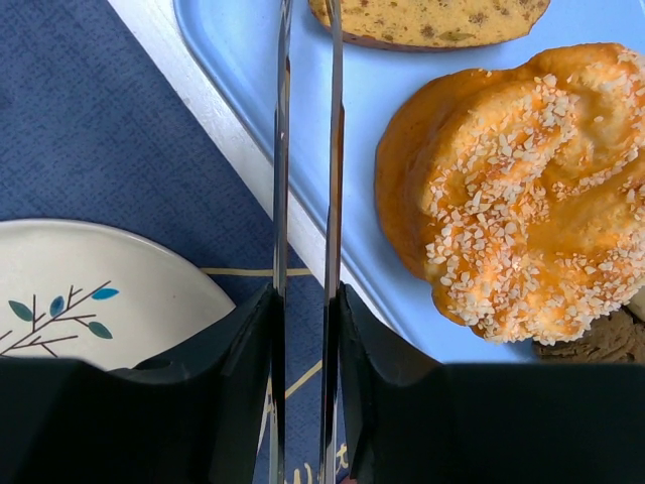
> Range to the dark pastry at (605, 344)?
~19.5cm
> How far from the camera would you say the bread at (433, 20) is?
~18.1cm
> Do you think the blue tray at (253, 51) or pixel (184, 357) is closer to the camera?
Pixel (184, 357)
